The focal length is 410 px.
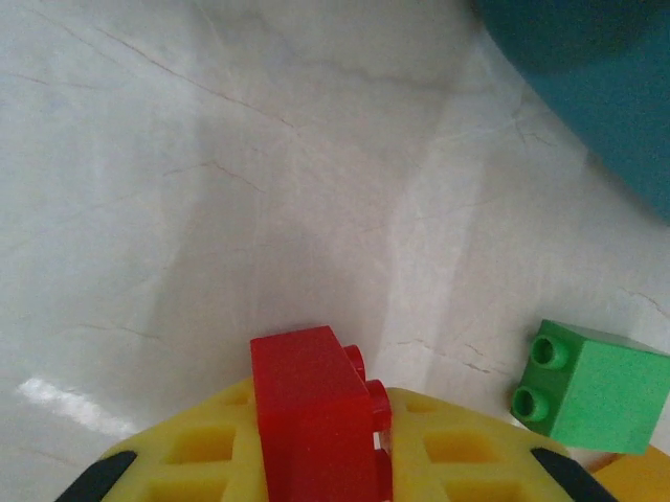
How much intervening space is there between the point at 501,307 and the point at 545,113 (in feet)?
0.18

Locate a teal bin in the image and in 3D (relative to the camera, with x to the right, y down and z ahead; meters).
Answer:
(596, 84), at (0.054, -0.034, 0.082)

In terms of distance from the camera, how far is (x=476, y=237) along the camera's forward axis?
0.11m

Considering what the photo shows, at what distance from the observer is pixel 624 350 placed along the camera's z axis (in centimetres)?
11.2

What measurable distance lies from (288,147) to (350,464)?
0.07 meters

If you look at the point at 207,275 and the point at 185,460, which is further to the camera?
the point at 207,275

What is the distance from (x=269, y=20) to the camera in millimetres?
88

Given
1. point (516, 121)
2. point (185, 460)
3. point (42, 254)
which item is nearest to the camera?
point (185, 460)

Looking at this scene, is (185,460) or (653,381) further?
(653,381)

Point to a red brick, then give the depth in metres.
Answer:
(314, 419), 0.068 metres

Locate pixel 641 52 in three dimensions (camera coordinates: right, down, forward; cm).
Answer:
(5.2, -3.3, 6.8)

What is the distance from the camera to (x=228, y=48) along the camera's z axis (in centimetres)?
8.7

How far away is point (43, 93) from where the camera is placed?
80 millimetres

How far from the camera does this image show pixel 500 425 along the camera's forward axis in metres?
0.07

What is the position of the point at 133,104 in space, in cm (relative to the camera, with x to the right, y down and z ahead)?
(-4.0, -3.1, 8.4)

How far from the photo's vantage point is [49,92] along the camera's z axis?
80 millimetres

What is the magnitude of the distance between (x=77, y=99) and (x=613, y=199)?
142mm

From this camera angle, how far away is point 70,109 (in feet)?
0.27

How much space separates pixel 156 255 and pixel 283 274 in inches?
1.13
